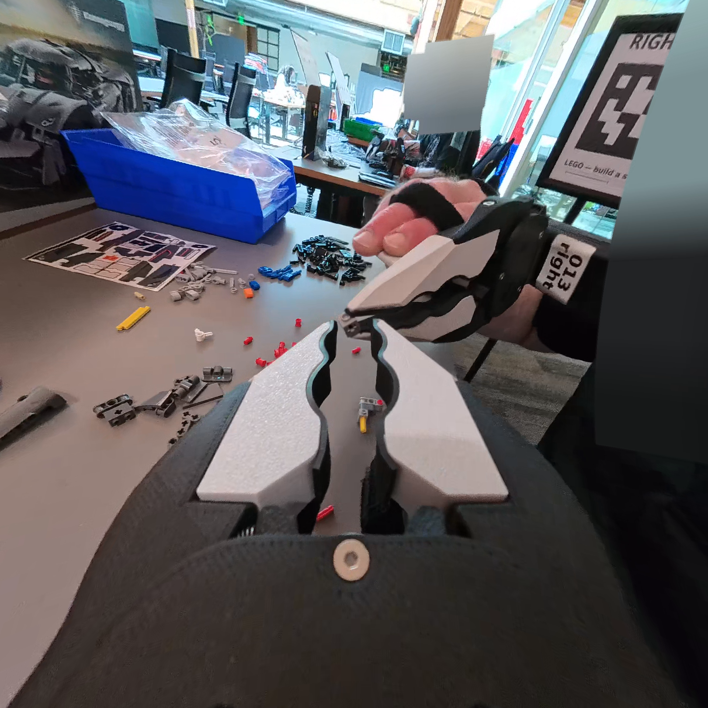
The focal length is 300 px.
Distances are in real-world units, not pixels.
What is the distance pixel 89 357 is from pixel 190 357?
0.080 metres

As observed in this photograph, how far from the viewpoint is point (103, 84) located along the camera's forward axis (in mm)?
477

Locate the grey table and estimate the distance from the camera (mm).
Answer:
[76,383], 242 mm

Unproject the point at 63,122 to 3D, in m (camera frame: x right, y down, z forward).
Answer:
(-0.437, -0.349, 0.447)

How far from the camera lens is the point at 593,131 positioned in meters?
0.688

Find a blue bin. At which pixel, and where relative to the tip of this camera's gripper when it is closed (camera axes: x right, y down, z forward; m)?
(172, 199), offset (-0.285, -0.227, 0.315)

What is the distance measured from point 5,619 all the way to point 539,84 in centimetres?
559.3

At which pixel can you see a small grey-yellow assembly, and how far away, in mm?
[367, 412], 271 mm

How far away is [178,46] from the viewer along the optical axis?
438.3cm

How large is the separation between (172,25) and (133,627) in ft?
22.979

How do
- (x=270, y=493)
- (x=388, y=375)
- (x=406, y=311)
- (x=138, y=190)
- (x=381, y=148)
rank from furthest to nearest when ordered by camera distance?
1. (x=381, y=148)
2. (x=138, y=190)
3. (x=406, y=311)
4. (x=388, y=375)
5. (x=270, y=493)

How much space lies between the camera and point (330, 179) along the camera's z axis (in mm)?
1531

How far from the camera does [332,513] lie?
20.6 centimetres

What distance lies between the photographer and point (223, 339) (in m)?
0.316

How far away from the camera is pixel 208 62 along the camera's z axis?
4.404 metres

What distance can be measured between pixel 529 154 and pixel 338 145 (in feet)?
9.367

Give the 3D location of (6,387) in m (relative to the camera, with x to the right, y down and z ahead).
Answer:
(-0.267, 0.026, 0.228)

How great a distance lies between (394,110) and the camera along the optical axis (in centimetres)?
402.4

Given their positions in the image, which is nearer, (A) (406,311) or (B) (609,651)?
(B) (609,651)

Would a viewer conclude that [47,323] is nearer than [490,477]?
No

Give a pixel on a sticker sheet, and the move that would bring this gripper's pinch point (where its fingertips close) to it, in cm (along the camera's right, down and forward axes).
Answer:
(118,254), offset (-31.5, -11.7, 24.7)
